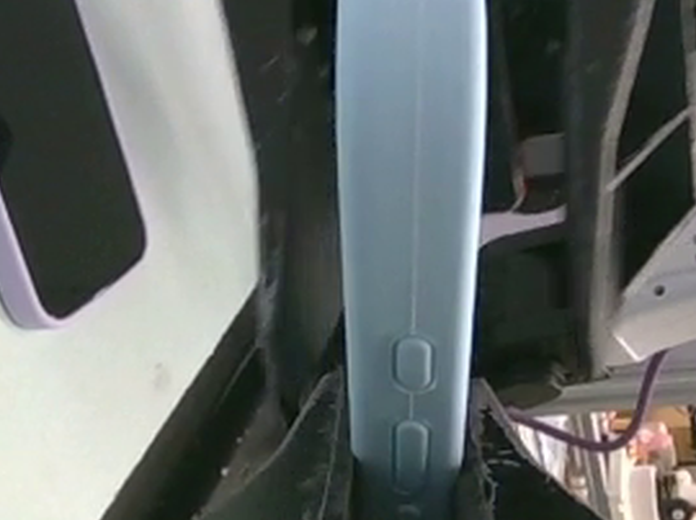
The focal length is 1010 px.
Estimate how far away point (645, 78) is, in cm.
21.9
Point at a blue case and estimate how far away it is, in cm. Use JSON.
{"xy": [406, 163], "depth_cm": 8.2}
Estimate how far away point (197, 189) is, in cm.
44.2
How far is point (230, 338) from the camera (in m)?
0.459
